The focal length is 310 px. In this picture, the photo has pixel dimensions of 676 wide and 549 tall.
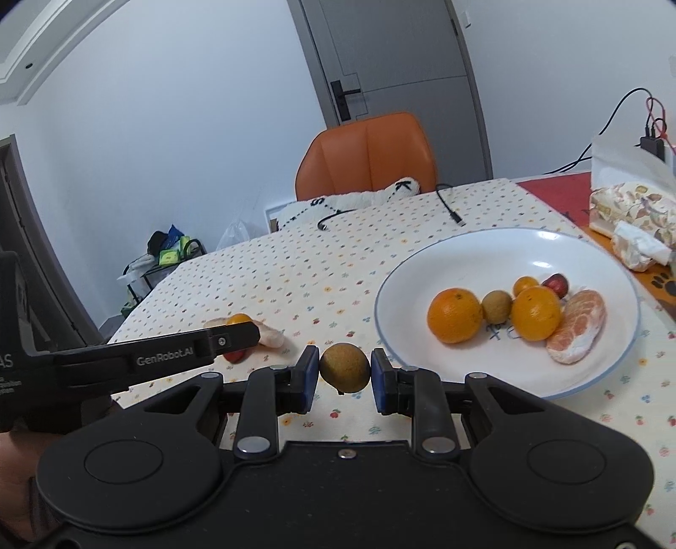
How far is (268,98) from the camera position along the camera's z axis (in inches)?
60.10

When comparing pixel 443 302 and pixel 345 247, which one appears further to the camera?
pixel 345 247

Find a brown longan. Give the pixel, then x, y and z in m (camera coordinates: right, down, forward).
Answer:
(344,367), at (-0.001, 0.037, 0.127)

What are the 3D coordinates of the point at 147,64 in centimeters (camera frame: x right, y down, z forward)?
(-126.0, -135.0, 133.9)

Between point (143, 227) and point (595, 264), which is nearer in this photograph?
point (595, 264)

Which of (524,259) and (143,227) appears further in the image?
(143,227)

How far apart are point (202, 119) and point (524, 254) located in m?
1.896

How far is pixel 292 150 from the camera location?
1679 millimetres

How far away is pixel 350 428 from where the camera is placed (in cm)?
19.4

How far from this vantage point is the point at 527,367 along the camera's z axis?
0.184 metres

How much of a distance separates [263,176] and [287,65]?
2.219ft

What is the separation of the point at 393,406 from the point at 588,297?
18.8cm

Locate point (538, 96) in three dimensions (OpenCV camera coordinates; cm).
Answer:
(75.3, -72.0, 92.3)

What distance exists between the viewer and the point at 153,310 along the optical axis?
0.463 meters

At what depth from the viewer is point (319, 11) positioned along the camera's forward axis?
125.9cm

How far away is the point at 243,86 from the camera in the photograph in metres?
1.480

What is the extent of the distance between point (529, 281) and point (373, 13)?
70.41 inches

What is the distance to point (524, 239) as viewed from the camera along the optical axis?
27.1 centimetres

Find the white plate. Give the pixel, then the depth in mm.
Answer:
[423,274], 284 mm
